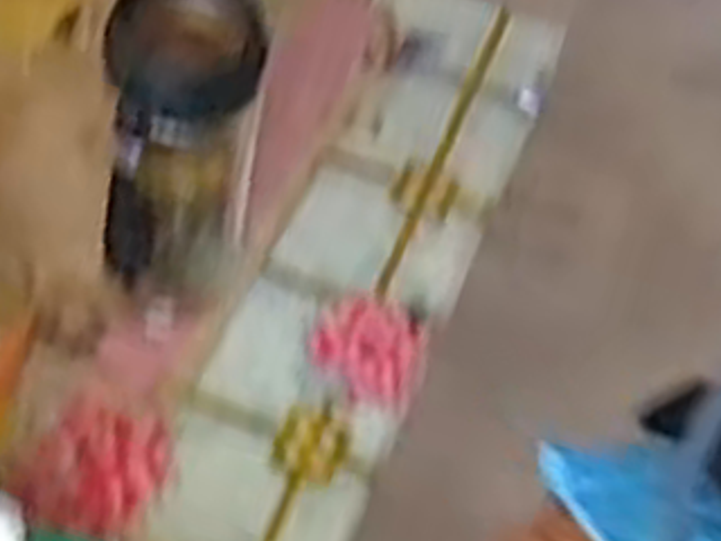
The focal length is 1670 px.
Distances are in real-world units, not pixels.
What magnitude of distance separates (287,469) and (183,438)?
2.11 inches

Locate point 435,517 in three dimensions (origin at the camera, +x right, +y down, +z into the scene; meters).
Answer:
(0.061, 0.205, 1.436)

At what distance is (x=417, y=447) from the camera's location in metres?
1.454

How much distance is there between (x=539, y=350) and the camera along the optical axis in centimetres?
149.4

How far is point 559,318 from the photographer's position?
1502 millimetres

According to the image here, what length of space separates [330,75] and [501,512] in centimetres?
55.8

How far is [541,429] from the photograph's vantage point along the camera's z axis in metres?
1.466

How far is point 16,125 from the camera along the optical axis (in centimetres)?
91.2

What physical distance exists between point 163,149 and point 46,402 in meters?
0.164

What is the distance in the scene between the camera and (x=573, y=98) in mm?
1665

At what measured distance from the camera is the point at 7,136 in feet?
2.992

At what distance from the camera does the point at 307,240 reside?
944 mm

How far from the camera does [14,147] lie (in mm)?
909

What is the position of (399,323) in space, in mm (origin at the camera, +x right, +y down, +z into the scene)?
(20, 27, 883)

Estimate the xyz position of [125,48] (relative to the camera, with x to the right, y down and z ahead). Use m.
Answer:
(-0.107, -0.100, 0.747)
